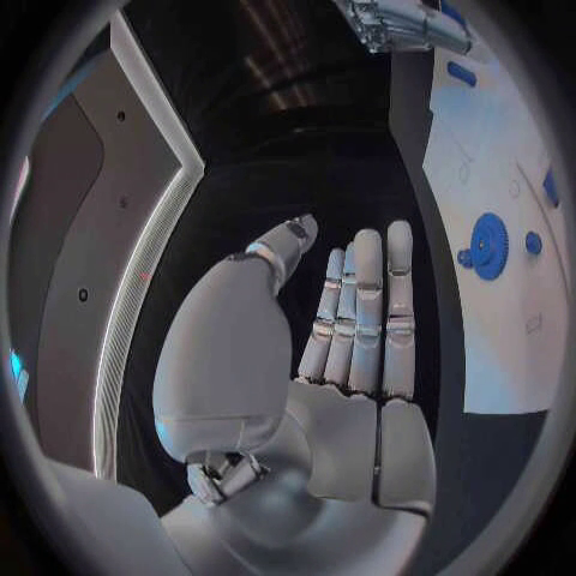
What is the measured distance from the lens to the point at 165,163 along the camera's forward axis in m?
1.03

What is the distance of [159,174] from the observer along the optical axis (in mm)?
1005

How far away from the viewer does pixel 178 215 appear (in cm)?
112.5

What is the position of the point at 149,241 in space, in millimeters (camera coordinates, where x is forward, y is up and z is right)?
(955, 284, -1073)

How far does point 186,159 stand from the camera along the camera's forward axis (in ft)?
3.77

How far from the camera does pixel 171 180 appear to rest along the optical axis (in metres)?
1.10

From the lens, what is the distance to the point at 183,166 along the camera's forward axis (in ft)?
3.82

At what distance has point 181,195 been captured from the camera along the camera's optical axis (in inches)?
45.13

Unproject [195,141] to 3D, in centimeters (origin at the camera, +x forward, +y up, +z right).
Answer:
(110.9, 107.3, -86.6)

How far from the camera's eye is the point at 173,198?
1.10 meters

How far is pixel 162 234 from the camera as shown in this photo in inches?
40.43
